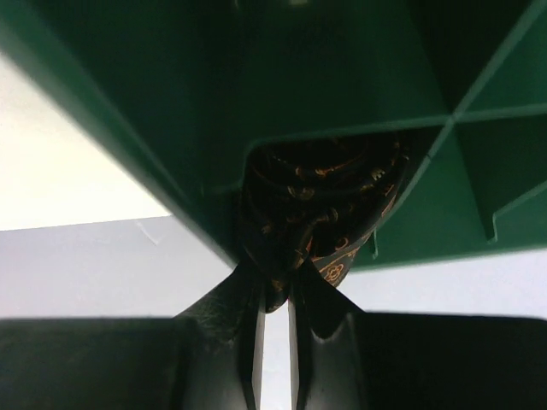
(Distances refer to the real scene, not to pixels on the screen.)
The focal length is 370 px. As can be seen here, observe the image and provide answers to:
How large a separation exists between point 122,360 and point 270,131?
6.2 centimetres

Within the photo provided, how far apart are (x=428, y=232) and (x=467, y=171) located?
0.037 m

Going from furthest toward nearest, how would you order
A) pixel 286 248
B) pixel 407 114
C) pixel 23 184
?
pixel 23 184 > pixel 286 248 > pixel 407 114

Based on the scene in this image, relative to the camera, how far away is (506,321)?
0.108 feet

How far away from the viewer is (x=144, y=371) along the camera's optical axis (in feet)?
0.101

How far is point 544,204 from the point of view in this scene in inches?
7.03

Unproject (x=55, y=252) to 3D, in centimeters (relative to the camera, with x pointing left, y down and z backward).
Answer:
(21.4, 4.7, -36.7)

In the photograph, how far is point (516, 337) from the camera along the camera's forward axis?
0.032 m

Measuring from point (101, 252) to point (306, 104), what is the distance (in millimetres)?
343

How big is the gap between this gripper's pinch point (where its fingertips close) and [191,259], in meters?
0.242

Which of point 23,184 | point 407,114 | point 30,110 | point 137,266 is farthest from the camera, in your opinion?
point 137,266

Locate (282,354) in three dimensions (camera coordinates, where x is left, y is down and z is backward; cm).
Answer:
(-0.9, 14.1, -34.9)

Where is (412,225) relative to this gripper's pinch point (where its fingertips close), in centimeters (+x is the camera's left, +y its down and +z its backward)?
(-6.8, -0.8, -3.4)

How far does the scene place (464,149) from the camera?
182 millimetres

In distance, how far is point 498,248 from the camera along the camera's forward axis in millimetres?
179

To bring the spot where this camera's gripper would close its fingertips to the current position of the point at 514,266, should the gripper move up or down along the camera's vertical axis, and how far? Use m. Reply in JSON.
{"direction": "down", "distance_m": 0.047}

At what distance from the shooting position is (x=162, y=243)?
376 millimetres

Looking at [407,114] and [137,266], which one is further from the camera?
[137,266]

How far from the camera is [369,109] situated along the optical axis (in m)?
0.083

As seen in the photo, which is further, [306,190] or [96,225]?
[96,225]

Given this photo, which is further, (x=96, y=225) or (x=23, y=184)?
(x=96, y=225)

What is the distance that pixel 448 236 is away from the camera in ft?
0.592

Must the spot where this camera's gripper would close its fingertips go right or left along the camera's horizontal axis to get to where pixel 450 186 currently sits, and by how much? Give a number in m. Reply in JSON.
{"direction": "right", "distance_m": 0.088}

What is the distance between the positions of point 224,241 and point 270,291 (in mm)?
22

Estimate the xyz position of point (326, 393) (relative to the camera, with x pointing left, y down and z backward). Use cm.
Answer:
(-0.8, 2.7, -5.3)

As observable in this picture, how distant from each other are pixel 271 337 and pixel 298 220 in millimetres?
260

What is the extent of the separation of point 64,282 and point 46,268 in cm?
2.3
